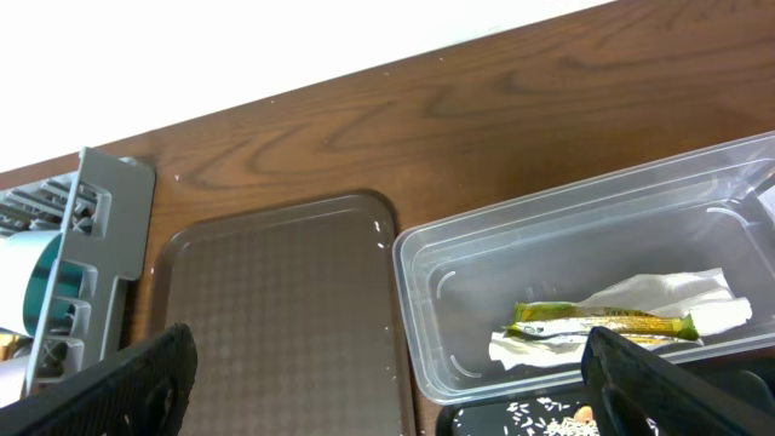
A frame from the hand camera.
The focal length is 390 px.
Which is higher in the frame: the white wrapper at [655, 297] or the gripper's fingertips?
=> the white wrapper at [655, 297]
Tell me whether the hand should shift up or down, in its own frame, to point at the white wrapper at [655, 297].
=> down
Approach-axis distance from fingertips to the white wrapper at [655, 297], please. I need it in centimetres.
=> 19.1
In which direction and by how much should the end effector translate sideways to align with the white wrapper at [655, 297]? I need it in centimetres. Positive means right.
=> 22.0
